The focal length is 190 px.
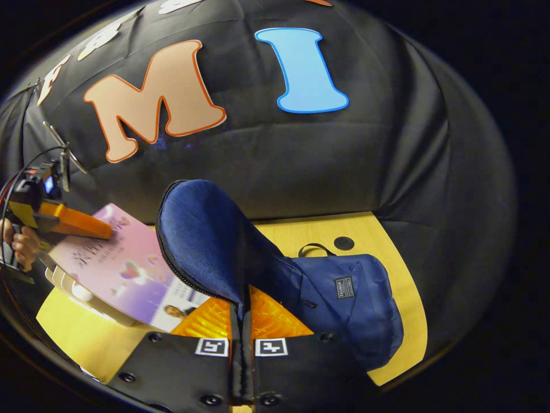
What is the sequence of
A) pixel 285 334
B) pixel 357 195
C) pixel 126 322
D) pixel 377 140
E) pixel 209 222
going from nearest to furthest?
pixel 285 334 → pixel 209 222 → pixel 126 322 → pixel 377 140 → pixel 357 195

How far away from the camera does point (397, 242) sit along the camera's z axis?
0.546 meters

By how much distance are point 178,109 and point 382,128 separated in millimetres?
492

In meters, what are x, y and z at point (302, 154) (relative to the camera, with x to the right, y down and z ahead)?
(0.067, -0.138, 0.410)

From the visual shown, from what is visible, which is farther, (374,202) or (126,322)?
(374,202)

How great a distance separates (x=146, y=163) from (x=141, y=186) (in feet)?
0.316

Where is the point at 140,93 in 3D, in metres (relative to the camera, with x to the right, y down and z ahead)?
(-0.296, -0.312, 0.257)

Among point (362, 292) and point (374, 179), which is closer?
point (362, 292)

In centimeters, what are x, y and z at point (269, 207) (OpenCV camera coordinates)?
(-1.5, 0.3, 51.2)

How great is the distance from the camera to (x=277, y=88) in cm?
30.7

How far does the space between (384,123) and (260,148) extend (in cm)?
33.4

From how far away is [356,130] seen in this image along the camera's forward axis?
375 millimetres

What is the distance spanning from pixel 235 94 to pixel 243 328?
16.40 inches

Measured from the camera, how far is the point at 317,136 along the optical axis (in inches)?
15.11

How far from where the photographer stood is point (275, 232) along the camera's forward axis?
1.699 feet

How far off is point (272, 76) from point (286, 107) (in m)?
0.088

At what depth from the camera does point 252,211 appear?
52.3 centimetres

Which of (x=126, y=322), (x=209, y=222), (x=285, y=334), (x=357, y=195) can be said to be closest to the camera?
(x=285, y=334)

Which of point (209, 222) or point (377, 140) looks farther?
point (377, 140)

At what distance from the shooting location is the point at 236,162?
16.32 inches

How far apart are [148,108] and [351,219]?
65.8 centimetres

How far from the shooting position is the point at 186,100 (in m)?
0.300

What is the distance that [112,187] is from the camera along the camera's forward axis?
16.63 inches
